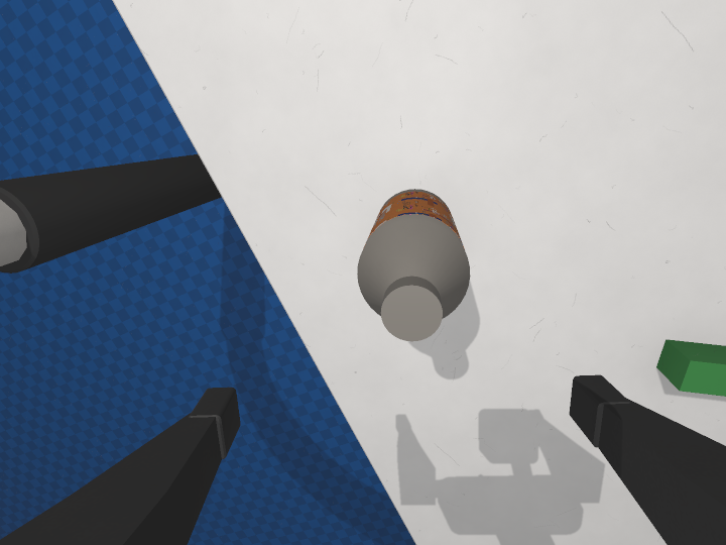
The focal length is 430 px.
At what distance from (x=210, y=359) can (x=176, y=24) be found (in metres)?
1.001

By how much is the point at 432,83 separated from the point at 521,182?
0.110 m

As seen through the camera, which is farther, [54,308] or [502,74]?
[54,308]

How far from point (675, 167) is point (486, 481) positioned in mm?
355

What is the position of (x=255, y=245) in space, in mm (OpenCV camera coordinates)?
(-103, -26, 407)

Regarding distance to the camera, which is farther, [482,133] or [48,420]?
[48,420]

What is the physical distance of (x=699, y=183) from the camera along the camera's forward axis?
0.343m

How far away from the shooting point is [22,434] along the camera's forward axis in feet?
4.545

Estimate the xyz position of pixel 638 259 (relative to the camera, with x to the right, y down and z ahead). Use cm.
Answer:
(23.8, -1.1, 36.8)

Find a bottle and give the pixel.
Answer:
(413, 259)

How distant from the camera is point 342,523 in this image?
1343mm

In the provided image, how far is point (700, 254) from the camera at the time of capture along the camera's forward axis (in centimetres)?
36.1

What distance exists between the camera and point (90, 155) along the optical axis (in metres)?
1.048

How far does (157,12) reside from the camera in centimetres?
35.0

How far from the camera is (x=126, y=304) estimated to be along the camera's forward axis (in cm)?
117.5

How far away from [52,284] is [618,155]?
4.472ft

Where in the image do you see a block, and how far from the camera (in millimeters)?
(694, 366), 354 millimeters

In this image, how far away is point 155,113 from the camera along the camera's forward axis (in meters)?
0.994

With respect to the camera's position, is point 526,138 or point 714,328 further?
point 714,328
